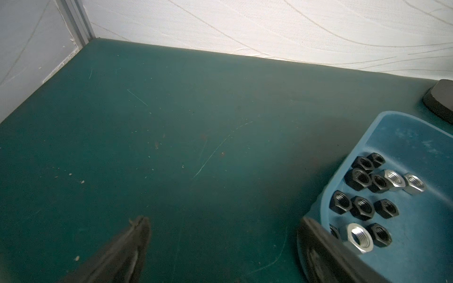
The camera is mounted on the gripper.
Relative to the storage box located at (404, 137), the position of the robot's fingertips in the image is lower.
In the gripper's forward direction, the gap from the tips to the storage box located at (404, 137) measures 12.5 cm.
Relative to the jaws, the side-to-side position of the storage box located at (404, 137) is 24.0 cm to the right.
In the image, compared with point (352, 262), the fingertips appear higher.
